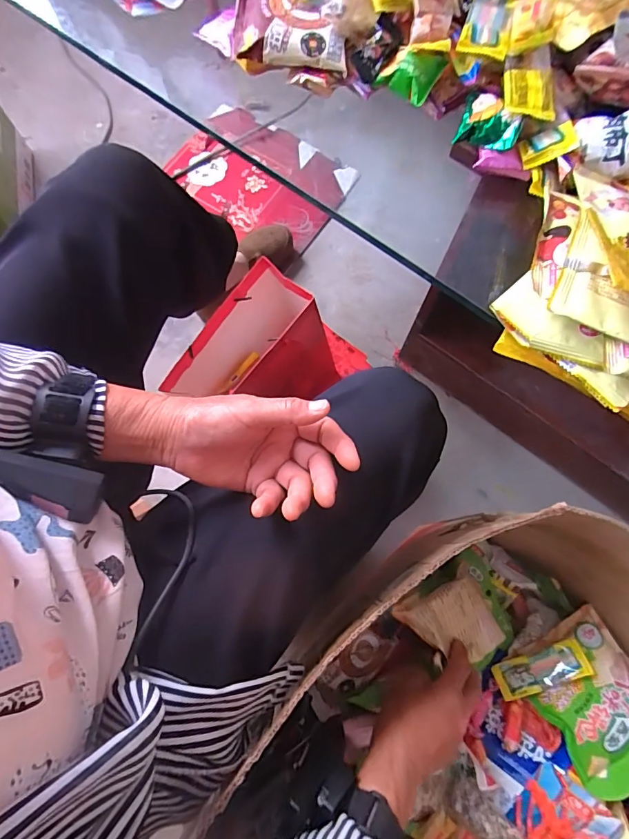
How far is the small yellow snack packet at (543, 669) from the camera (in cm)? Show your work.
Opposite edges: (498, 686), (586, 655)
Physical span ≈ 10.6 cm
Apparent span = √((586 − 498)² + (686 − 655)²) = 93 px
Focal length ≈ 430 px
Distance = focal length × physical span / apparent span = 430 × 10.6 / 93 = 49.0 cm
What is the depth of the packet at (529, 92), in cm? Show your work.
Opposite edges: (531, 69), (532, 118)
Physical span ≈ 3.9 cm
Apparent span = √((532 − 531)² + (118 − 69)²) = 49 px
Distance = focal length × physical span / apparent span = 430 × 3.9 / 49 = 34.2 cm
